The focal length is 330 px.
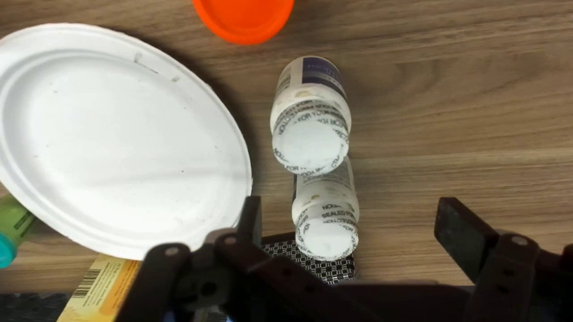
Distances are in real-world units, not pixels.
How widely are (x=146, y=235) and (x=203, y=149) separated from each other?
0.115 meters

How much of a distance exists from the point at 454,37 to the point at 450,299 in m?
0.183

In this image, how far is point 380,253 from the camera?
1.096 ft

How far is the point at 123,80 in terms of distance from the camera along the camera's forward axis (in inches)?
9.47

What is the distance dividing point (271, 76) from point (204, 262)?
6.21 inches

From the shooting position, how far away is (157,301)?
0.086 metres

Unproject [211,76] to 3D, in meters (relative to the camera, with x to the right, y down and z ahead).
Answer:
(-0.056, -0.063, 0.238)

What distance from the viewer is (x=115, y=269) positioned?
0.329 metres

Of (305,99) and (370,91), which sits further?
(370,91)

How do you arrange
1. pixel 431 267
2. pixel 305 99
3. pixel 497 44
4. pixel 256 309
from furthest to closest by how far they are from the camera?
pixel 431 267, pixel 497 44, pixel 305 99, pixel 256 309

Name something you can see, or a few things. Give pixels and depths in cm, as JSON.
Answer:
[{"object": "white bottle", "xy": [327, 203], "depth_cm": 19.5}]

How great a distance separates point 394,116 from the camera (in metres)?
0.247

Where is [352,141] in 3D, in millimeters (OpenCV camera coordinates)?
(52, -17, 262)

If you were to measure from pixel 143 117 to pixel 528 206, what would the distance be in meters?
0.334

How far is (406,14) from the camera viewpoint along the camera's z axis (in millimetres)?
208

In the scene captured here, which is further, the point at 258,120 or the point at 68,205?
the point at 68,205

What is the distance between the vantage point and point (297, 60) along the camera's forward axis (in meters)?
0.221

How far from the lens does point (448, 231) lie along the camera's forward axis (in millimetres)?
147
